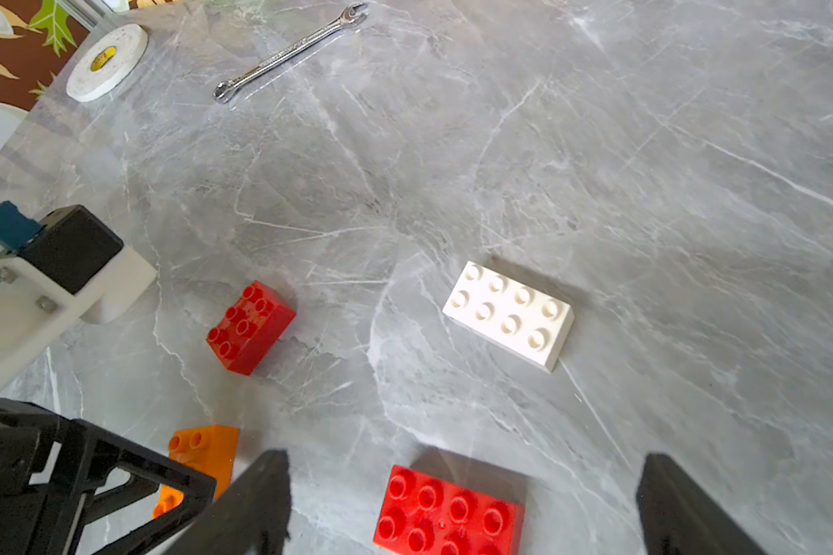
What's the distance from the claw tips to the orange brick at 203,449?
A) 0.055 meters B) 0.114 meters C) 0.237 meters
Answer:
C
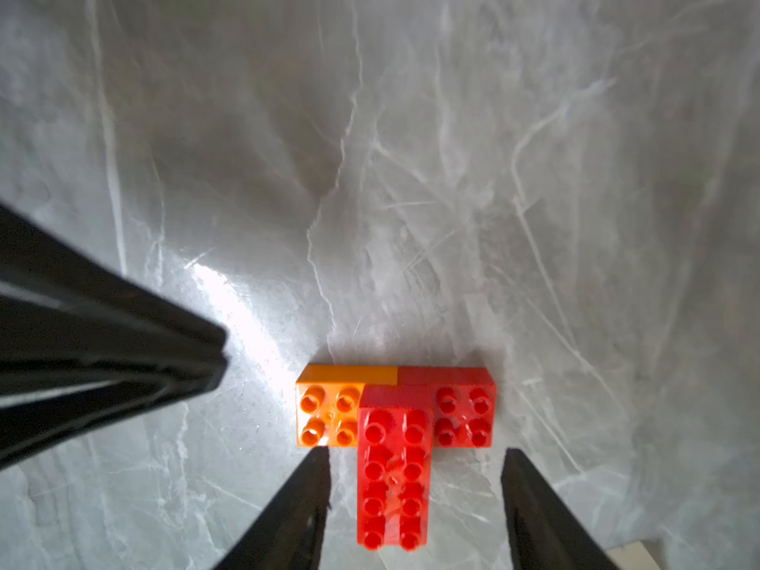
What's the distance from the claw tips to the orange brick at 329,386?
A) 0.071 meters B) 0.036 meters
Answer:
A
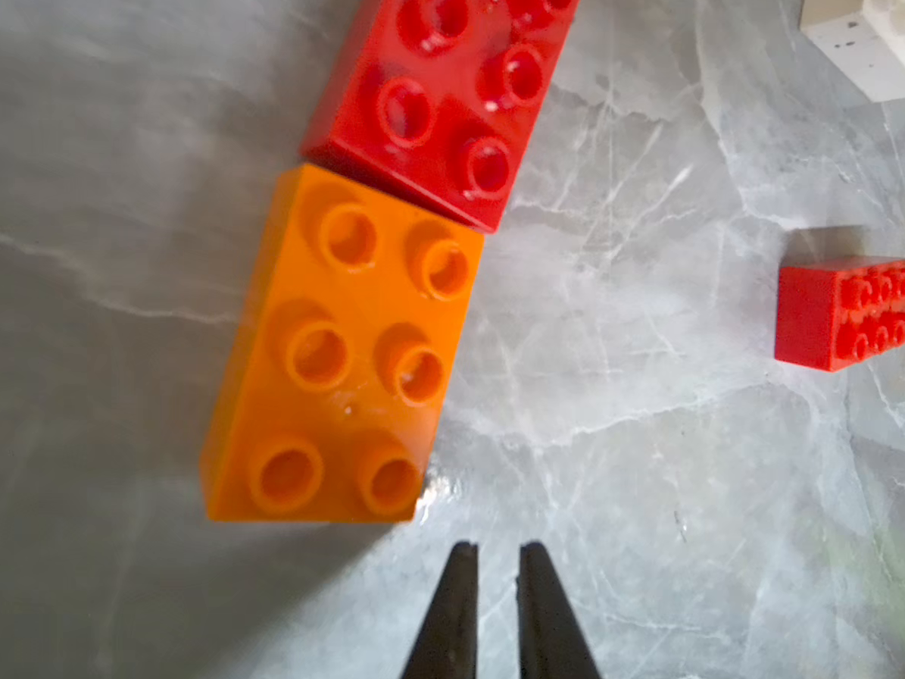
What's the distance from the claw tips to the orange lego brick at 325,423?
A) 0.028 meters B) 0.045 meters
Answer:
B
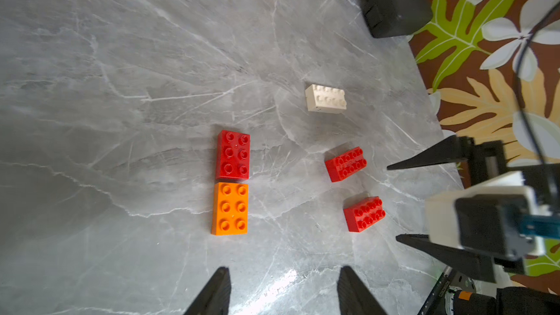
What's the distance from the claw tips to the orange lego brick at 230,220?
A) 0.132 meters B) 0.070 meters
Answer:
A
